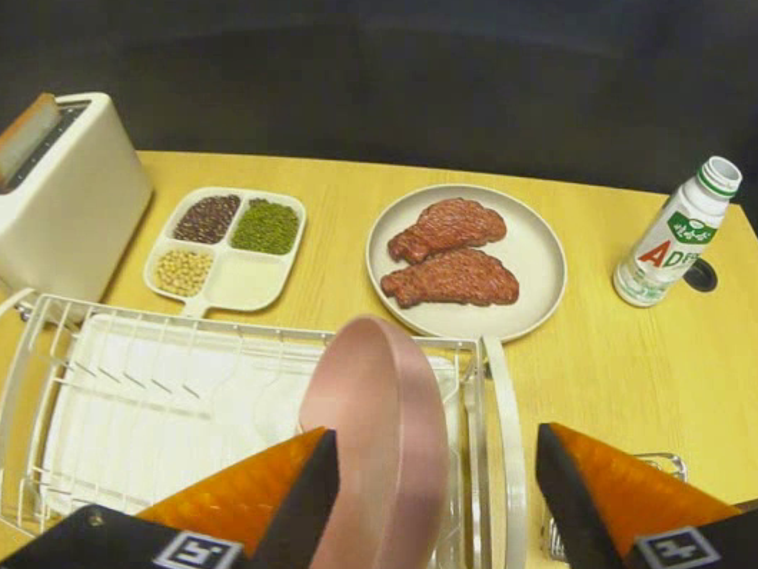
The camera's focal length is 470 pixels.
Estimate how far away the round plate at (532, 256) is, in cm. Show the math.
Physical span ≈ 20.0 cm
Edges: (366, 255), (566, 267)
Span in pixels = sqrt((566 - 366)^2 + (267 - 255)^2) = 200 px
Distance = focal length * physical span / span in pixels = 470 * 20.0 / 200 = 47.0 cm
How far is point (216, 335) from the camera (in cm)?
37.3
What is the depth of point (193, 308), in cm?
38.7
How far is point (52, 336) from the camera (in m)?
0.348
